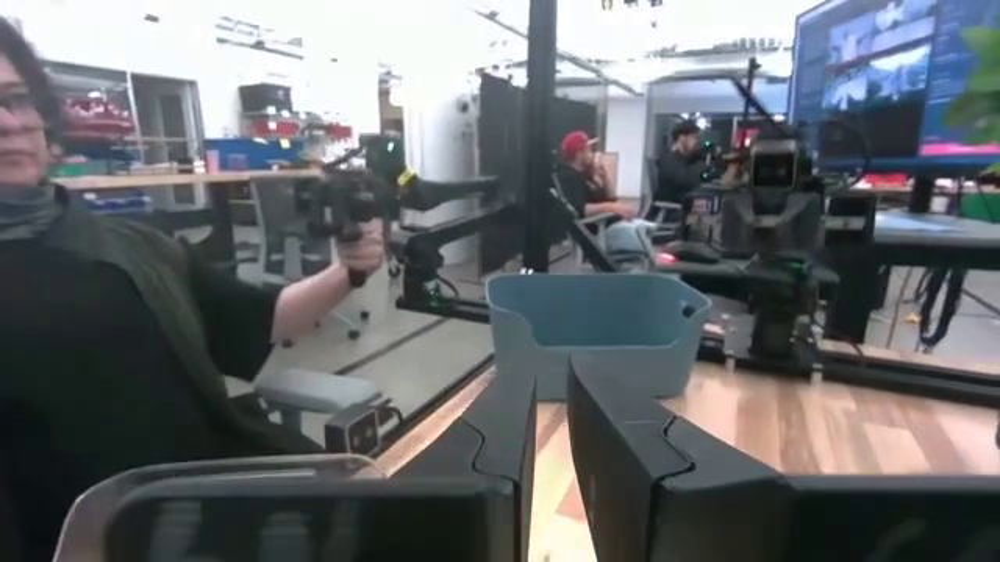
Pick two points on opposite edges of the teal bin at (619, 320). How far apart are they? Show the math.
Real size ≈ 24.7 cm
Edges: (495, 338), (701, 335)
Size in pixels = sqrt((701 - 495)^2 + (338 - 335)^2) = 206 px
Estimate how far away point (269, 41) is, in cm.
433.3
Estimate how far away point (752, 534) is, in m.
0.04
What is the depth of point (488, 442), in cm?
6.6
